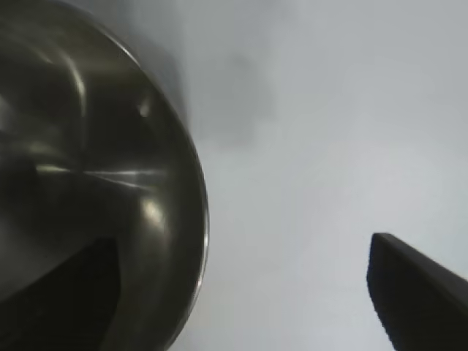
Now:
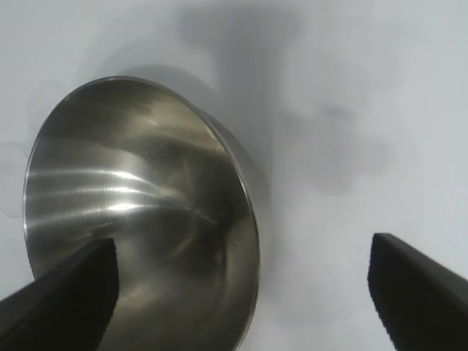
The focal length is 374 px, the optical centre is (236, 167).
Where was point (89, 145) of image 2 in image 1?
out of view
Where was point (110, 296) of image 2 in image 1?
on the gripper
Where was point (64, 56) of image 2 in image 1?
out of view
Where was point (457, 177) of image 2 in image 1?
[256, 170]
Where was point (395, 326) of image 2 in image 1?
on the gripper
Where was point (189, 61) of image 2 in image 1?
out of view
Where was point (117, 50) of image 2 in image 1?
out of view
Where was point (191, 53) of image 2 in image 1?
out of view
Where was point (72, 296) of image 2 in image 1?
on the gripper
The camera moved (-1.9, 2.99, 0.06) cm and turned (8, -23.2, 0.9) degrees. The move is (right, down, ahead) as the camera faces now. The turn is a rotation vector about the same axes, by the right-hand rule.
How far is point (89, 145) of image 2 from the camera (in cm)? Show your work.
Same point in image 1: out of view, so can't triangulate
Estimated depth ≈ 28.7 cm
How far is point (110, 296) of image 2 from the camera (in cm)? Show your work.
Same point in image 1: it moves with the camera, so can't triangulate
Estimated depth ≈ 11.5 cm
